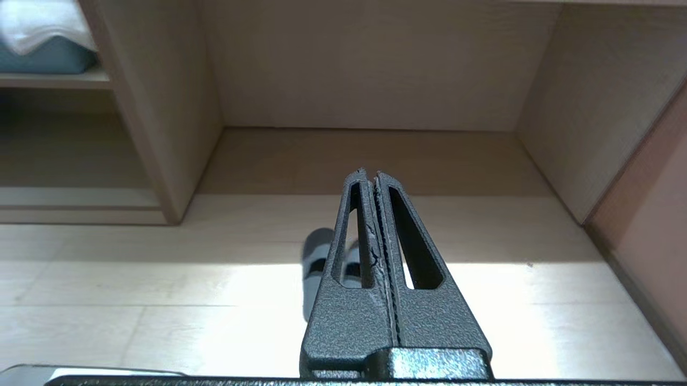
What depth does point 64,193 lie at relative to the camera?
95.7cm

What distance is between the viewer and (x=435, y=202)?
3.569ft

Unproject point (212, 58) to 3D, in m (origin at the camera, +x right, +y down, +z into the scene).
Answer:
(-0.461, -0.468, 1.190)

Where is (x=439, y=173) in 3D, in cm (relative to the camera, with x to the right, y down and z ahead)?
(32.3, -6.9, 119.7)

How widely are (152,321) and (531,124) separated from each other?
134.2 cm

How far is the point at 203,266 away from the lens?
88.9 cm

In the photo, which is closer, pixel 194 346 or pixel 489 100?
pixel 194 346

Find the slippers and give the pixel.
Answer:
(317, 252)

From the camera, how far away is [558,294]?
861mm

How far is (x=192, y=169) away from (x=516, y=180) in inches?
41.65

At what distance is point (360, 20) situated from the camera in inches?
44.15

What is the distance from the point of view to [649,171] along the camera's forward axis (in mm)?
821

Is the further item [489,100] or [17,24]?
[489,100]

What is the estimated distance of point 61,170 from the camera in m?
1.025

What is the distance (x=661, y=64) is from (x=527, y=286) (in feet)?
1.942

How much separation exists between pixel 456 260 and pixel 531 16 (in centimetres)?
84.1

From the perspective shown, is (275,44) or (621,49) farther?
(275,44)

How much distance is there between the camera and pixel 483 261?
930 mm
